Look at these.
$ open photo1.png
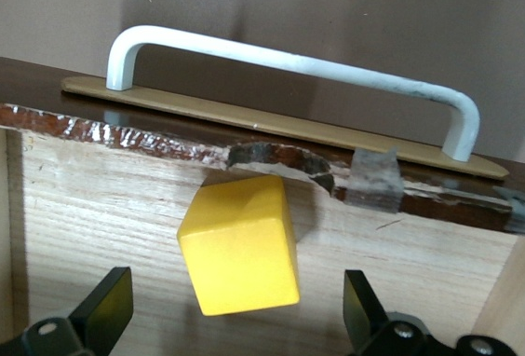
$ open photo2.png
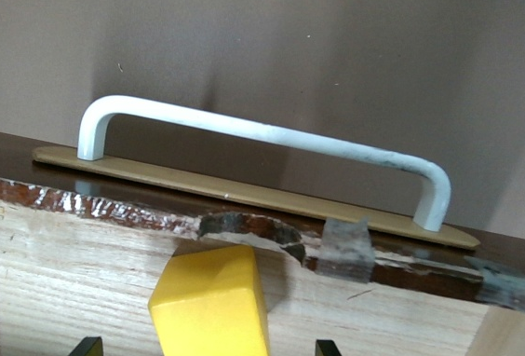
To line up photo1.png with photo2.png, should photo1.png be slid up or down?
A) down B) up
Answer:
A
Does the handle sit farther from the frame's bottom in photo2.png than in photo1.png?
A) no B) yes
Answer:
A
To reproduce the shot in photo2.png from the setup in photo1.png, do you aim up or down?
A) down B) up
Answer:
B
